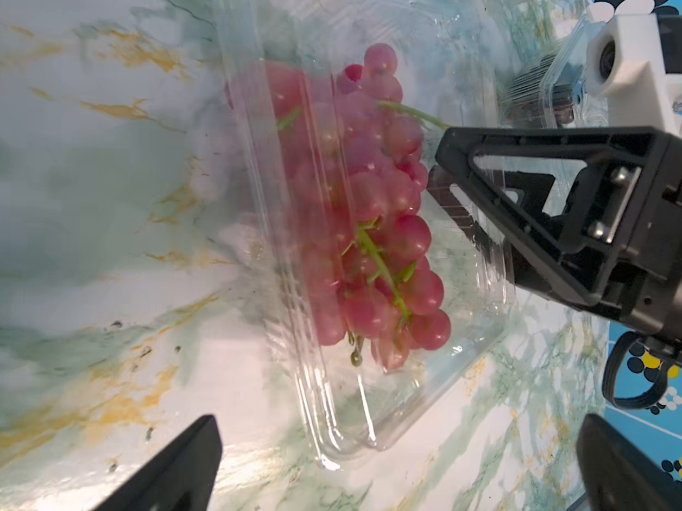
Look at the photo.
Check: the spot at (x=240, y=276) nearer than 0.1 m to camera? no
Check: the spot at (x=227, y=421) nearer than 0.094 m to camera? no
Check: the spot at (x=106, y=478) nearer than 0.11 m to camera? no
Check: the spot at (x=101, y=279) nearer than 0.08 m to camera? no
